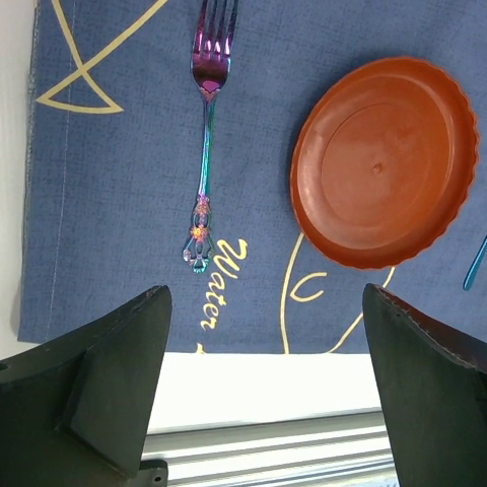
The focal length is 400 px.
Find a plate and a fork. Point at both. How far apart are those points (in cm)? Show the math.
Plate: pixel (385, 159), depth ≈ 33.7 cm
Fork: pixel (211, 45), depth ≈ 26.4 cm
Gap across the image ≈ 15.2 cm
Depth gap = 33.7 − 26.4 = 7.3 cm
Straight-line distance = √(gap across the image² + depth gap²) = √(15.2² + 7.3²) = 16.9 cm
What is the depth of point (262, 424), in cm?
41.4
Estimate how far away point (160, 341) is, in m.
0.138
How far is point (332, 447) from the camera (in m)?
0.462
